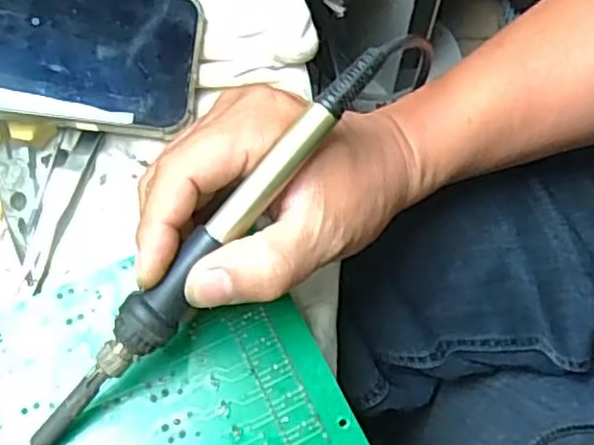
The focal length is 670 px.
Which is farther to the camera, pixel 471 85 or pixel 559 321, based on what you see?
pixel 559 321

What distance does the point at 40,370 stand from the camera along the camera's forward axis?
277mm

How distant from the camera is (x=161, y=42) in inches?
12.68

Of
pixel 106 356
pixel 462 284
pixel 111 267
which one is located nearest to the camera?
pixel 106 356

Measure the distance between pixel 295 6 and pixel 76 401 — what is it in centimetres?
23.6

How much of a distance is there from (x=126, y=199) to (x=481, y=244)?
0.193 meters

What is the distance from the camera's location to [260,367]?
28.5 centimetres

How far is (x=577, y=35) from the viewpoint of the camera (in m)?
0.320

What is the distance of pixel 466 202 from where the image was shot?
0.378 metres

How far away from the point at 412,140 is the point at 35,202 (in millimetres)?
176

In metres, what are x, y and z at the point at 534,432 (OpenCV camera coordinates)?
(0.136, 0.120, 0.404)

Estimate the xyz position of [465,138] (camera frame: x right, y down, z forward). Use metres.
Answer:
(0.077, -0.038, 0.311)

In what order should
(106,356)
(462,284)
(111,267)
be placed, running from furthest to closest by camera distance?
(462,284)
(111,267)
(106,356)

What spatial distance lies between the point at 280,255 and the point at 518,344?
0.220m

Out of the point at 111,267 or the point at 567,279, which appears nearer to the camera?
the point at 111,267

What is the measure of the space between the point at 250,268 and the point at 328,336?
8.7 cm

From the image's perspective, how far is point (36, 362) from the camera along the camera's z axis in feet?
0.913

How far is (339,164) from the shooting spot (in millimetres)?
272

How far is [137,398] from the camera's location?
0.276 m

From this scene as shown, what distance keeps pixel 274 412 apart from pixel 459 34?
1.038m

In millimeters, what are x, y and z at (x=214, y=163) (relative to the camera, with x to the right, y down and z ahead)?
(-31, -22, 250)

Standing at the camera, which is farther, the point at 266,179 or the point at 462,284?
the point at 462,284

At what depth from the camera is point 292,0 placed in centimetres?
37.2
